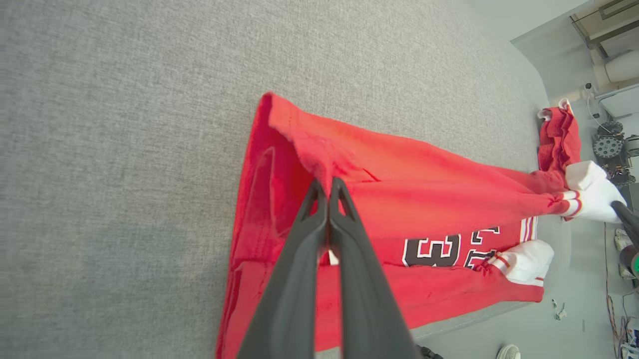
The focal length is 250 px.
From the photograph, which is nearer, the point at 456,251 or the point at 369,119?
the point at 369,119

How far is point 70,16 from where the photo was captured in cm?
11.2

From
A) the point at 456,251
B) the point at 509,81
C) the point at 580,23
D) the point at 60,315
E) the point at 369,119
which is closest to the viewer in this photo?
the point at 60,315

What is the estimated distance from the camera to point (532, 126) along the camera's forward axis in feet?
1.287

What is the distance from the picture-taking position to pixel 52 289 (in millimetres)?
107

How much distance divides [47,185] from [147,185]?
40mm

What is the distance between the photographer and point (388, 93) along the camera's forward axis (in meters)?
0.215

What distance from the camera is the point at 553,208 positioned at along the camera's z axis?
10.63 inches

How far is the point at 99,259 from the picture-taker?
0.378 ft

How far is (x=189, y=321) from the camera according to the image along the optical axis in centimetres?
13.7

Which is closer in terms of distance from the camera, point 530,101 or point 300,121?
point 300,121

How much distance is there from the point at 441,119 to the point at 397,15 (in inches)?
4.51

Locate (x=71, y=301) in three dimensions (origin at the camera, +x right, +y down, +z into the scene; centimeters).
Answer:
(-11.9, 6.2, 11.1)

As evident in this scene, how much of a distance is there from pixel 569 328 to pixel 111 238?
192.5 cm

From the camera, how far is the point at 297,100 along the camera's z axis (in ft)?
0.551

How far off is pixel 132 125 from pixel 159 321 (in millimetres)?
106

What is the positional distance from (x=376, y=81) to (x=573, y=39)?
3332mm

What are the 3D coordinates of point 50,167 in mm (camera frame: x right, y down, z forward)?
(-123, -2, 107)

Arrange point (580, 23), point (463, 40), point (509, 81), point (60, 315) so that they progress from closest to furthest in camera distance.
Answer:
point (60, 315), point (463, 40), point (509, 81), point (580, 23)

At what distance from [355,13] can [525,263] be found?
1.035ft

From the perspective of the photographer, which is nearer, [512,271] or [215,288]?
[215,288]

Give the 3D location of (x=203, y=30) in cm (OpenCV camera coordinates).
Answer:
(-6.8, -8.5, 14.3)

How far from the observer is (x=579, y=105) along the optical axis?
6.364 feet
